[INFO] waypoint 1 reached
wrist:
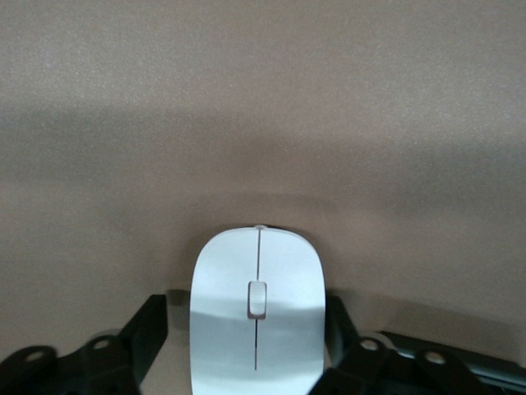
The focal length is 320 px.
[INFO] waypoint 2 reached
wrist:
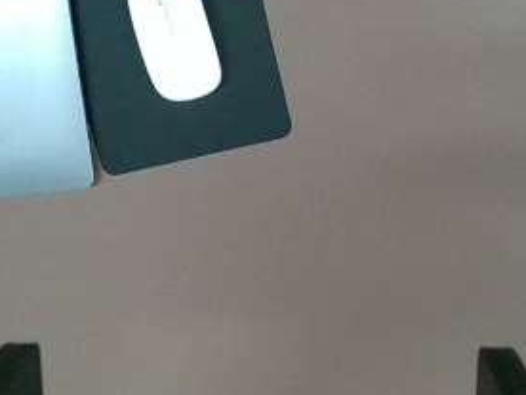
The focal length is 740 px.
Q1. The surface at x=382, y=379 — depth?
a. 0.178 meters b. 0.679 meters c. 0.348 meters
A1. b

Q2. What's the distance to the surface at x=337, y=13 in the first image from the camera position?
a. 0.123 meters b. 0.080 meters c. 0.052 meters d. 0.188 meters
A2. a

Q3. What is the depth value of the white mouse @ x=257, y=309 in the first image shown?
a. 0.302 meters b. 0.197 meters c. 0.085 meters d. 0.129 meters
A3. d

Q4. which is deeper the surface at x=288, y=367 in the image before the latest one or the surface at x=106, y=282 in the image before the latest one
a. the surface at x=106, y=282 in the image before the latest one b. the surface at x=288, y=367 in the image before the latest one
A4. a

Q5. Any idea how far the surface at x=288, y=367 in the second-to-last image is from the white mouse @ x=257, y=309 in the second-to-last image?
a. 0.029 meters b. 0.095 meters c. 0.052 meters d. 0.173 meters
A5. a

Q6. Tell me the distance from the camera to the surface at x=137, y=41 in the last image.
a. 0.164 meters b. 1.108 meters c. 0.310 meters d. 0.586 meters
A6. d

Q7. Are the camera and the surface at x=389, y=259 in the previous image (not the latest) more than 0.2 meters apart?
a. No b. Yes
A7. a

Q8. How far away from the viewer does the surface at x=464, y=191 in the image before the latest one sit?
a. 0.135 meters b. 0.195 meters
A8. a

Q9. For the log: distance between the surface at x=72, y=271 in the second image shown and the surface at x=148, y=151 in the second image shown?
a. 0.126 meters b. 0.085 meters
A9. a

